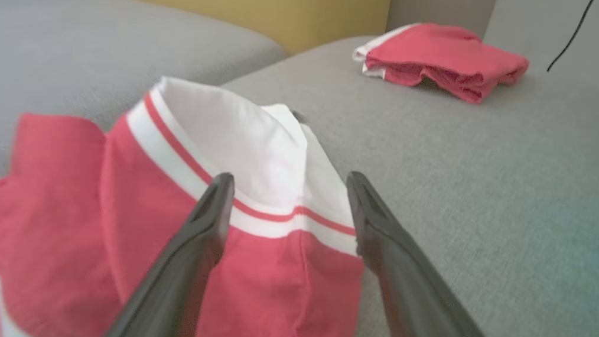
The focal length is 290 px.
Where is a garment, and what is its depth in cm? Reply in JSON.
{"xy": [442, 52], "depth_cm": 30.6}
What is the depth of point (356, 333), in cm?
13.1
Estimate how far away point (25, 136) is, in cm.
11.1
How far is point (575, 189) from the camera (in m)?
0.206
